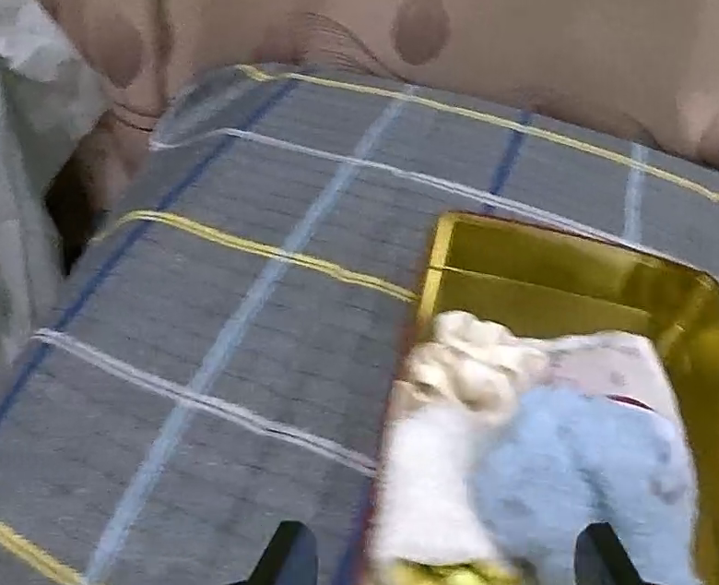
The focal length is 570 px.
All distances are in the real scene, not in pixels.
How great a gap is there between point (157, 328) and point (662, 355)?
0.302m

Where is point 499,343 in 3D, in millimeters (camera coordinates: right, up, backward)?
(68, -25, -271)

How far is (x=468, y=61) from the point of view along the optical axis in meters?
0.473

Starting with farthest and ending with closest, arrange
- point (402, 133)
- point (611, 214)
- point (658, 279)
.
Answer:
point (402, 133) > point (611, 214) > point (658, 279)

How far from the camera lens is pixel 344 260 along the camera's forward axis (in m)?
0.348

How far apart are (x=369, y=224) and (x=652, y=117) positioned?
27.8cm

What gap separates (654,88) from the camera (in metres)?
0.416

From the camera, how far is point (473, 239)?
0.318 meters

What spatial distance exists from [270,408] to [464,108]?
1.072ft

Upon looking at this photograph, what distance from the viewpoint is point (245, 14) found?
1.562 feet

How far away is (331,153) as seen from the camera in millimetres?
423

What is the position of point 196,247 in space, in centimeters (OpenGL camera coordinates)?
(-10.4, 3.0, -35.1)

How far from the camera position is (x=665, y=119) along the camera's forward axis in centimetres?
43.1

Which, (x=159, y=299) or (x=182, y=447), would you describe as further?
(x=159, y=299)

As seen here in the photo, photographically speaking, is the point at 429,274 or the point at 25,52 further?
the point at 25,52

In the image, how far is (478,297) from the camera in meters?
0.328

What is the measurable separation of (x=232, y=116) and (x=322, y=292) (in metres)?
0.218

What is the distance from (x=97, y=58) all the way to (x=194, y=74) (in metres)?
0.104

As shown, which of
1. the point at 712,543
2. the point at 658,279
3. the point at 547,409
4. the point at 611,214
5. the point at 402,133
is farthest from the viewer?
the point at 402,133

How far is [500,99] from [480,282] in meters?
0.234

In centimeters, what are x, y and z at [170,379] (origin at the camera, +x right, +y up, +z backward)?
(-10.1, -4.3, -28.6)

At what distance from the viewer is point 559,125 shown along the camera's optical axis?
467mm
